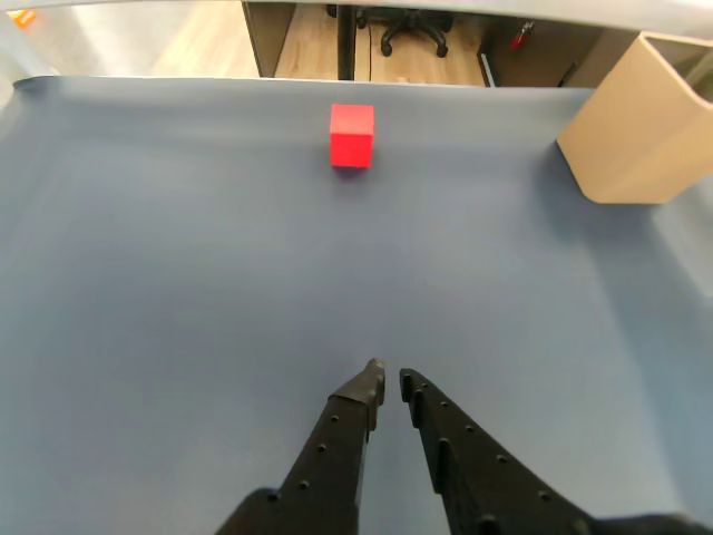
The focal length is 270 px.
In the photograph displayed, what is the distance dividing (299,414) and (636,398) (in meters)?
0.221

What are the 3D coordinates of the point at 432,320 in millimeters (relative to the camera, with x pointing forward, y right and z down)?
(193, 59, 37)

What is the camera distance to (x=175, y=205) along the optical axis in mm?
222

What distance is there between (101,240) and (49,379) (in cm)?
9.9

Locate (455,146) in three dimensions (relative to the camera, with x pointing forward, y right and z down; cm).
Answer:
(25.5, 9.9, -11.3)

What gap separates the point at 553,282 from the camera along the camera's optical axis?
20.6 centimetres

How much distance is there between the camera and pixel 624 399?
0.177 meters

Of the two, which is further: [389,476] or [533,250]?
[533,250]

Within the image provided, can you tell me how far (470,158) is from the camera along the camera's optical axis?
0.820 ft

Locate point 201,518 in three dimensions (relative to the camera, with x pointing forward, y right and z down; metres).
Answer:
(0.147, -0.080, 0.136)

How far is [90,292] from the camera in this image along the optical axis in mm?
193

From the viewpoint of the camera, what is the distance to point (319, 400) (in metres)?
0.171

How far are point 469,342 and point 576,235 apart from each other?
13.3 centimetres

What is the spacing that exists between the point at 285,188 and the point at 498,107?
23.1 cm

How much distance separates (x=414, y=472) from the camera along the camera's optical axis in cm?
15.7

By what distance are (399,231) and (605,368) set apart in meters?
0.169

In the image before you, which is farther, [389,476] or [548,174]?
[548,174]

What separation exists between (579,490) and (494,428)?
0.057m

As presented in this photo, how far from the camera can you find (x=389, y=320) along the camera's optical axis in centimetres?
19.2

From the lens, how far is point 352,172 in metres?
0.241
